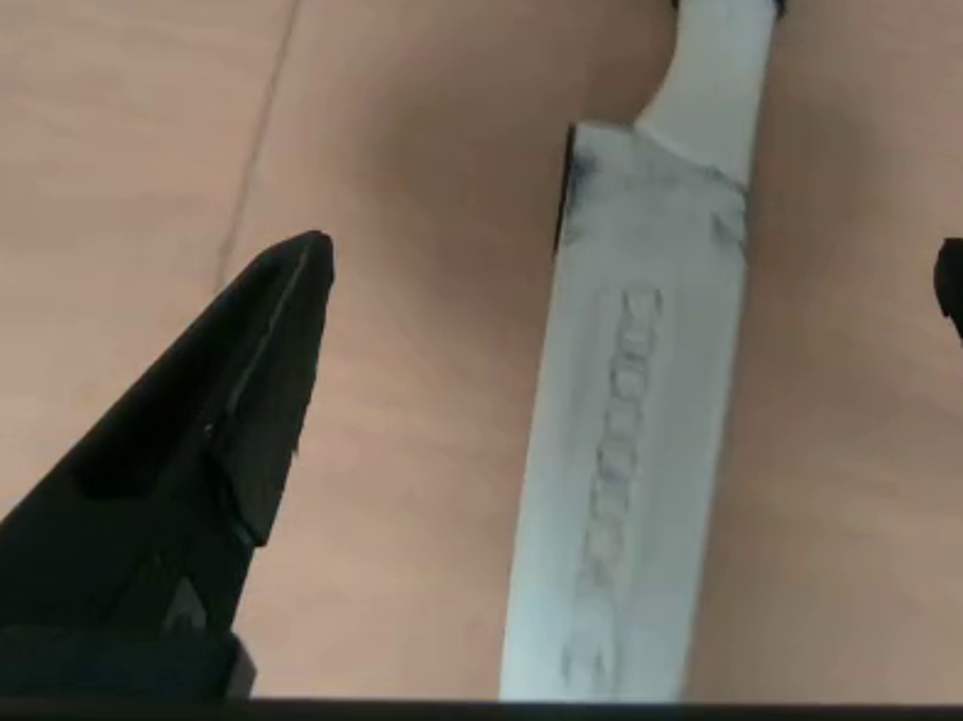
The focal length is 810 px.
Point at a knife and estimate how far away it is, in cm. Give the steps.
Position in the image: (635, 403)
Opposite edges: (555, 254), (744, 283)
Size in the image = √((744 - 555)² + (283 - 254)²) = 191 px
Physical size ≈ 4.4 cm
Depth = focal length · physical size / size in the image = 810 · 4.4 / 191 = 18.7 cm
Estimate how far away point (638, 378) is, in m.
0.182
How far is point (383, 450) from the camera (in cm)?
19.2
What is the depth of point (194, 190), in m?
0.202
